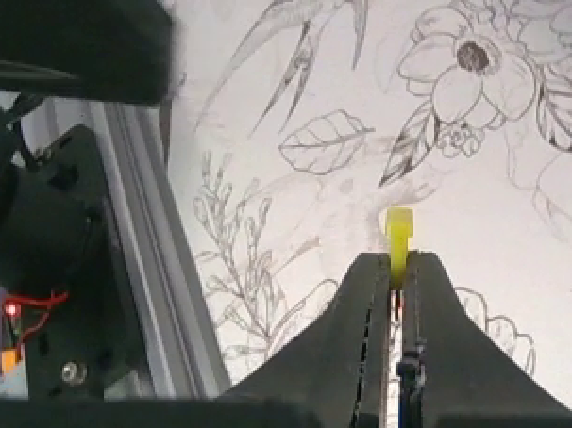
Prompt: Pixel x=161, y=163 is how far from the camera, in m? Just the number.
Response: 0.477

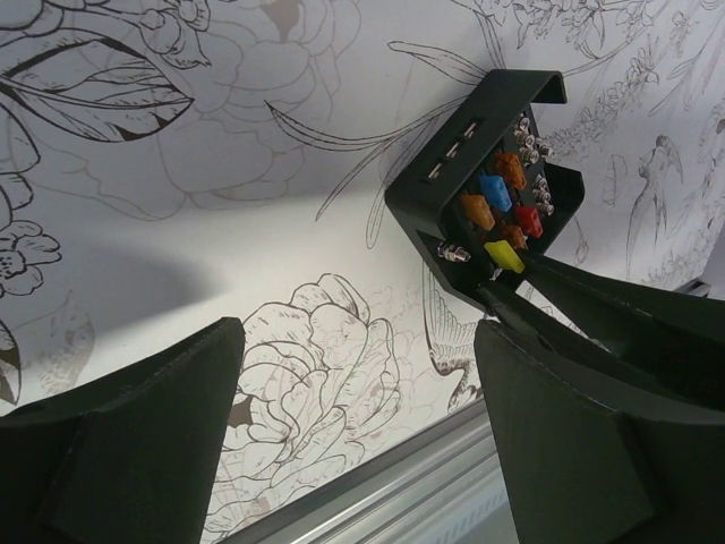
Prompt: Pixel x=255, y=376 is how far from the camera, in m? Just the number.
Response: 0.189

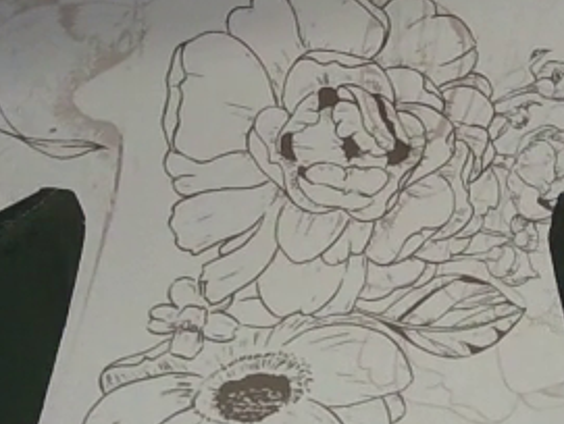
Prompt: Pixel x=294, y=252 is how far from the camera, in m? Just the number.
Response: 0.251

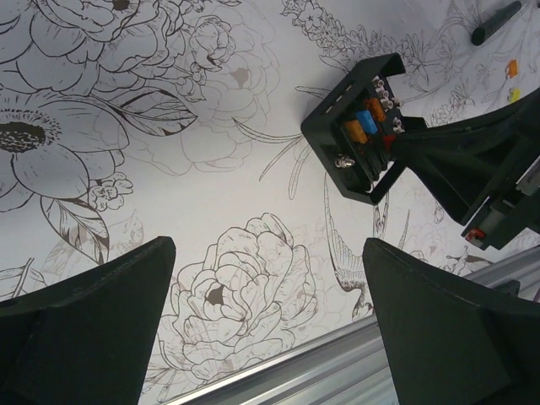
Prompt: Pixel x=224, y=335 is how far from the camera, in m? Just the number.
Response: 0.252

